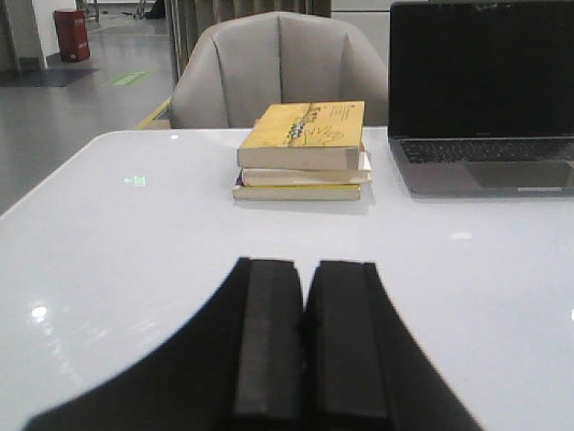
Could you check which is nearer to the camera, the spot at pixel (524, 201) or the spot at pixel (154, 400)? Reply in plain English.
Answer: Looks like the spot at pixel (154, 400).
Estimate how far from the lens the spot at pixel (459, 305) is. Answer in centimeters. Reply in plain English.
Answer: About 43.7 cm from the camera.
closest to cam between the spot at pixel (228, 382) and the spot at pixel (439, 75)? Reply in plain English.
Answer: The spot at pixel (228, 382) sits closer.
